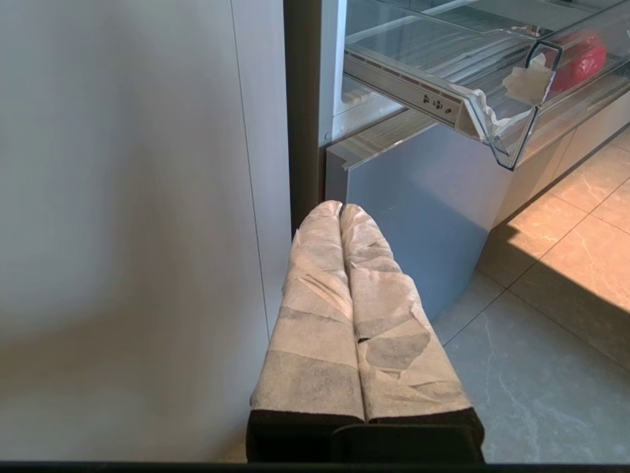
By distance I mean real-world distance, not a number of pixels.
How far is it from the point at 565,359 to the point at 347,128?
3.526 ft

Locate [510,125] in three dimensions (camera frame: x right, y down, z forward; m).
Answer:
(0.229, -0.131, 0.511)

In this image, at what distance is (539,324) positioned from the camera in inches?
53.61

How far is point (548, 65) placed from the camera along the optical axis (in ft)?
1.367

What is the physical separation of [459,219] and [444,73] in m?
0.403

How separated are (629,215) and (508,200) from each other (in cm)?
66.4

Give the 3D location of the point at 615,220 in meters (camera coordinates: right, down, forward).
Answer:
(1.175, -0.063, 1.718)

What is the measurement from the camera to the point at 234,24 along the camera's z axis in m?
0.446

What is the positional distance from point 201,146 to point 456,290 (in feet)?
3.382

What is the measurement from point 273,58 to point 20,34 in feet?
0.859

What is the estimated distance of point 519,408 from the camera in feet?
3.841

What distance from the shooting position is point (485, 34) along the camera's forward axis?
807 mm

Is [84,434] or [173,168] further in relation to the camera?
[84,434]

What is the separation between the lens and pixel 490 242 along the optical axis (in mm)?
1606

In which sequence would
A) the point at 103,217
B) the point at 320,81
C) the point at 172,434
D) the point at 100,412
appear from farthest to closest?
the point at 172,434, the point at 100,412, the point at 320,81, the point at 103,217

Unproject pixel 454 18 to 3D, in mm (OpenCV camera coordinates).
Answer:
(250, -394, 785)

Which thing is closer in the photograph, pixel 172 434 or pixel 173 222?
pixel 173 222

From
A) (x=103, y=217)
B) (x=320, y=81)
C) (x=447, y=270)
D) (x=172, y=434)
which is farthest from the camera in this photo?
(x=447, y=270)

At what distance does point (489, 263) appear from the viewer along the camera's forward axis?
1533mm

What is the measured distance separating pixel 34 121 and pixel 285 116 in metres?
0.297

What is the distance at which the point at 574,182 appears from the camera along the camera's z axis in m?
1.874

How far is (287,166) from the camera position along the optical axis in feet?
2.074

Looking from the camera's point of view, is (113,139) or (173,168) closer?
(113,139)
